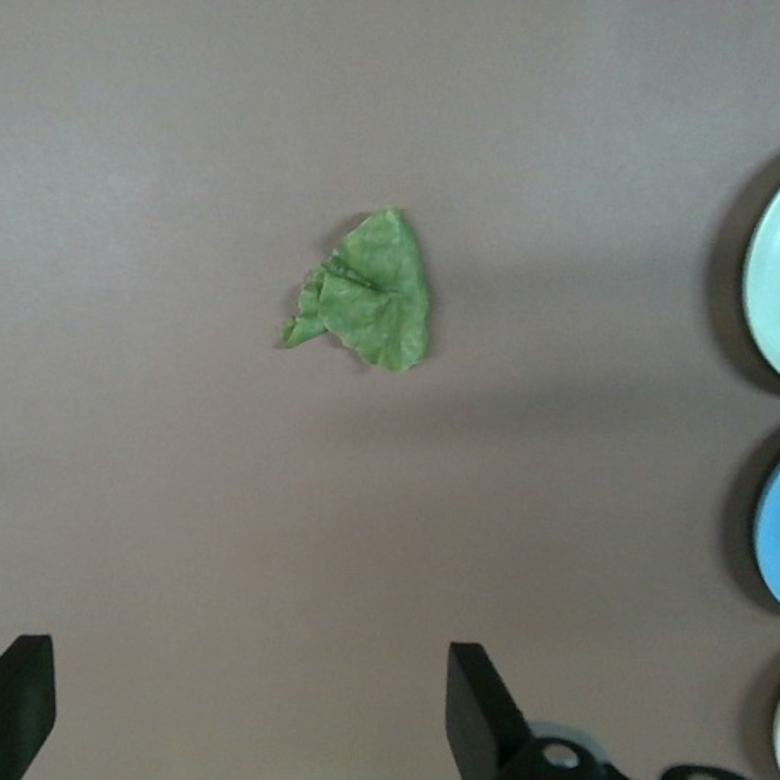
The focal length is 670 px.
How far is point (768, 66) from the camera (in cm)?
45.3
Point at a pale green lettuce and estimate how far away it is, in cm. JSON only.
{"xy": [366, 294], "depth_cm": 47.1}
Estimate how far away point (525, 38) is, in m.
0.45
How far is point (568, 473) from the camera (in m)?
0.53
